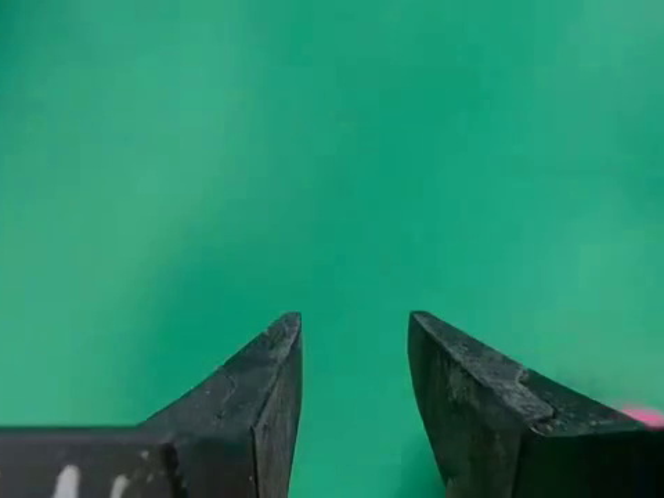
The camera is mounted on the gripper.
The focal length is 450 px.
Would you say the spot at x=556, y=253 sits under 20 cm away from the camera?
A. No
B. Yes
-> A.
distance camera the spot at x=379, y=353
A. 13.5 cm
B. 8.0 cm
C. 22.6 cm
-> C.
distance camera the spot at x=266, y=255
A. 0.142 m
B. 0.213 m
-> B.
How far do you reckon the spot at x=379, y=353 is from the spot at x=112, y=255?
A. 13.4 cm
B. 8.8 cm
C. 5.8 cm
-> A.
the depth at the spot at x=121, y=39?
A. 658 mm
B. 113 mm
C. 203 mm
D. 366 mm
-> C.
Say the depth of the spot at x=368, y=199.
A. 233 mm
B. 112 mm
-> A.
